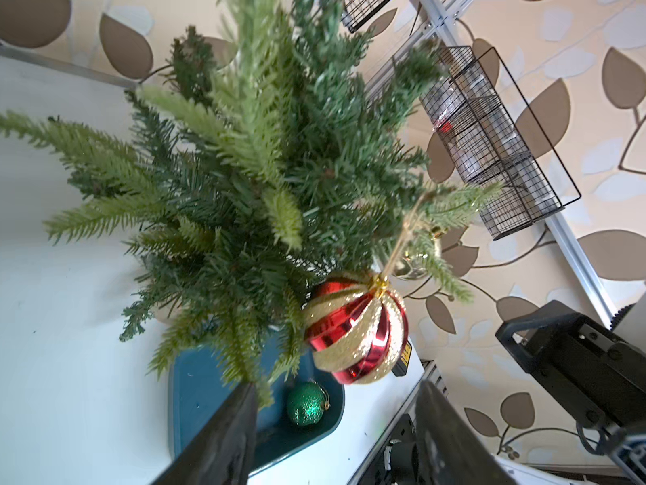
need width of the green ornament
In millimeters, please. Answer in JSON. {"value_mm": 63}
